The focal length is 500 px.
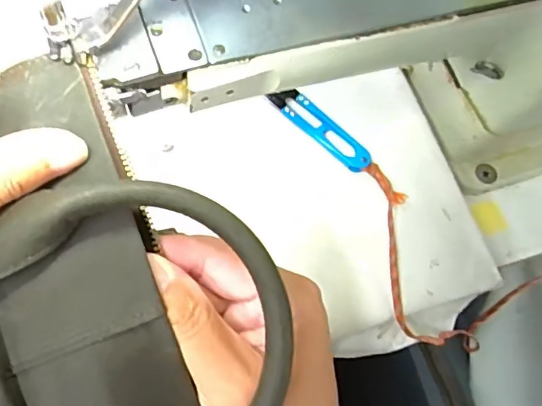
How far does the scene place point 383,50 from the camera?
0.244m

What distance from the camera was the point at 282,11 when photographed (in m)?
0.227

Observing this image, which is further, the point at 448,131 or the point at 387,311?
the point at 448,131

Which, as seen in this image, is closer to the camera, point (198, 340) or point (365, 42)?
point (198, 340)

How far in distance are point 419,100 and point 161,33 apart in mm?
232

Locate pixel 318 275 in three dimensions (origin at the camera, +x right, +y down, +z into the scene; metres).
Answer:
(0.029, 0.046, 0.331)

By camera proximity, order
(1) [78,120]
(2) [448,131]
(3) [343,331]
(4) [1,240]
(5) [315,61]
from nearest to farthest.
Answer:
1. (4) [1,240]
2. (1) [78,120]
3. (5) [315,61]
4. (3) [343,331]
5. (2) [448,131]

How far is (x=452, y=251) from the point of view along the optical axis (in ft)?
1.149

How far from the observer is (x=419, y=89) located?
38.5cm

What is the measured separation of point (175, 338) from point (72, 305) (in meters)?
0.042

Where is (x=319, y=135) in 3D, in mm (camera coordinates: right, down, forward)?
(33, -47, 359)

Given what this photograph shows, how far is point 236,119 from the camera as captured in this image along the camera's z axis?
35.3 cm

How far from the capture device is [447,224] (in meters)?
0.354

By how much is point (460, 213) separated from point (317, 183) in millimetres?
96

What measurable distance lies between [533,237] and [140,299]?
1.006 feet

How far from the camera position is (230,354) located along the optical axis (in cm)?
19.2

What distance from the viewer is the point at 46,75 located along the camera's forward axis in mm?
193

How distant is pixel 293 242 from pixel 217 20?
159 millimetres

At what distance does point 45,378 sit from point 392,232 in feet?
0.761

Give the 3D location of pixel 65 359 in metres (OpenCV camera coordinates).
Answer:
(-0.077, 0.059, 0.183)

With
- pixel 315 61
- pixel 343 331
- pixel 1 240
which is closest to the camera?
pixel 1 240

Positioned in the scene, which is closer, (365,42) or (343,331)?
(365,42)

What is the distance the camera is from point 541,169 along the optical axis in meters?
0.401
